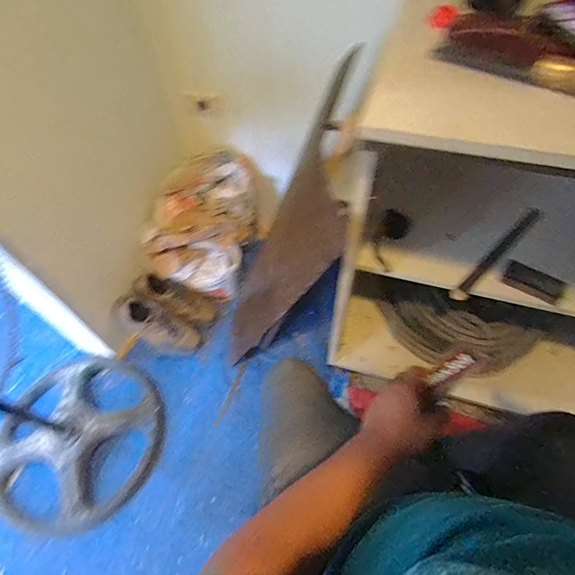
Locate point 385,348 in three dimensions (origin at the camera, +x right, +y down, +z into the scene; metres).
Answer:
(0.292, 0.181, 1.081)

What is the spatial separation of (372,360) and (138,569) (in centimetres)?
81.7

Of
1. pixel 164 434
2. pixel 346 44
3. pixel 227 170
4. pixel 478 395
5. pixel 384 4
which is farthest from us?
pixel 227 170

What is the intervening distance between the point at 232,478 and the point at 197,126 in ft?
3.560

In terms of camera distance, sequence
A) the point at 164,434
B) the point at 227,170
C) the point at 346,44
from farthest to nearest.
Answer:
the point at 227,170
the point at 164,434
the point at 346,44

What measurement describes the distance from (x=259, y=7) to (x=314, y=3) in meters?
0.155

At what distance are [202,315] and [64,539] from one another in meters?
0.706

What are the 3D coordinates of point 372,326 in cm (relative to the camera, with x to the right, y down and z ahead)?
(26.2, 12.1, 111.6)

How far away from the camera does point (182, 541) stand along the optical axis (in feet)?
3.085

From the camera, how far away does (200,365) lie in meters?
1.193

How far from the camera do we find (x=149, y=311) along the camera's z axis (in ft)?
3.746

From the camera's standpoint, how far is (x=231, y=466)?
1.034m

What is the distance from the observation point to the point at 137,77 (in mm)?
1102

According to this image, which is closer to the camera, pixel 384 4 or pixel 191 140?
pixel 384 4

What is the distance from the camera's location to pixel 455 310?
948 millimetres

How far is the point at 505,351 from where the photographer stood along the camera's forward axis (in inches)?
36.92

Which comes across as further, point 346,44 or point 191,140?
point 191,140

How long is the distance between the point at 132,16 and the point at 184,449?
48.71 inches

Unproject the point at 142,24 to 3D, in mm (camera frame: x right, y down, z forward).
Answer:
(-406, -737, 1015)

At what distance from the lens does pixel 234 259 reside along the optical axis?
4.061ft

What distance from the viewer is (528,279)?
28.50 inches

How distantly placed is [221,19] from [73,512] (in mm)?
1400

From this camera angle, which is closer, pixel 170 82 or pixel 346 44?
pixel 346 44
